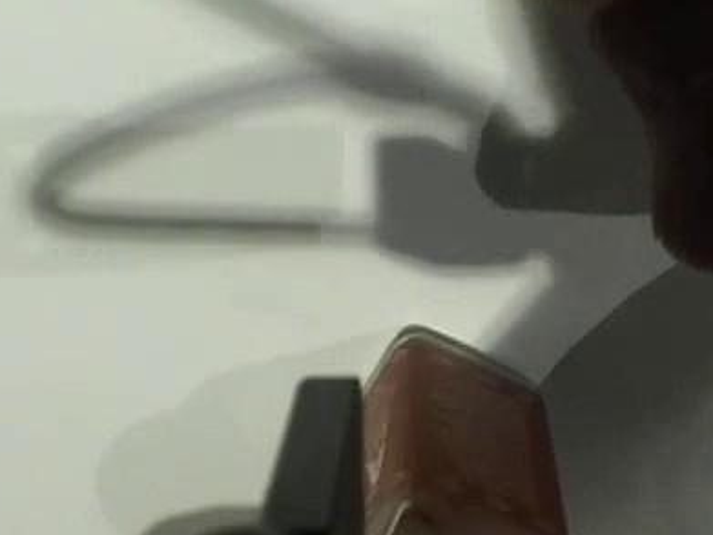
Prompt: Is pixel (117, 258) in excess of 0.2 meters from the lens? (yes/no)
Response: yes

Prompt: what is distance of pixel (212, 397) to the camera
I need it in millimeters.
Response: ~351 millimeters

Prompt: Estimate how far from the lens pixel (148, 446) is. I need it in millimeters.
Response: ~359 millimeters

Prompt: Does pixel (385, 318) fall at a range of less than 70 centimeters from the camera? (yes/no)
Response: yes

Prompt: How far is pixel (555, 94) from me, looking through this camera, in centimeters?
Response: ~31.2 centimeters

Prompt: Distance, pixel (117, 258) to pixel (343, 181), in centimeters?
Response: ~5.9 centimeters

